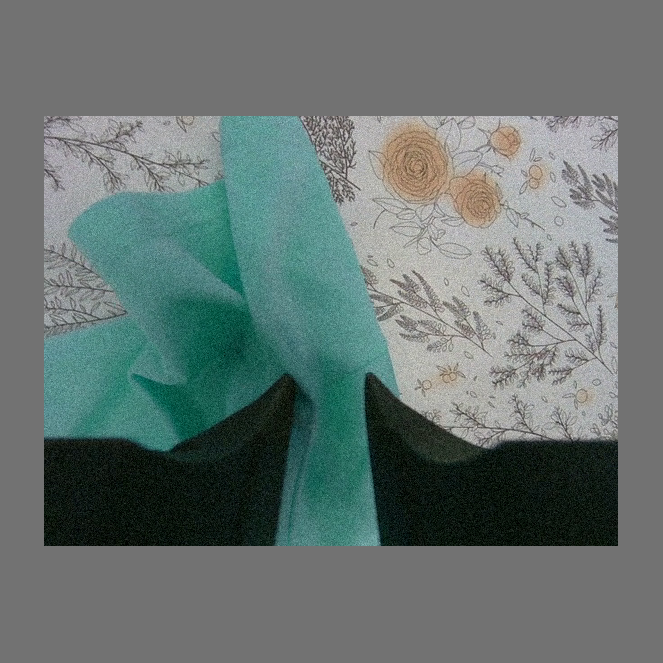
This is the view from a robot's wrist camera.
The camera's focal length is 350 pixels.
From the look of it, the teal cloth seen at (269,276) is 6.0 inches from the camera.
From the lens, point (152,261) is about 5.5 inches away.
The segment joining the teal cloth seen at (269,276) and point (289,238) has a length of 0.8 inches.
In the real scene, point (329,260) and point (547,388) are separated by 6.3 inches, point to point.
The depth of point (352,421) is 6.1 inches.
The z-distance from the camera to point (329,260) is 6.4 inches.
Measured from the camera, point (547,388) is 8.5 inches away.
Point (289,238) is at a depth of 6.2 inches.
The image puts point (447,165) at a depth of 7.6 inches.
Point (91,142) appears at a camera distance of 6.2 inches.
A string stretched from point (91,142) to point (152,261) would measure 2.8 inches.
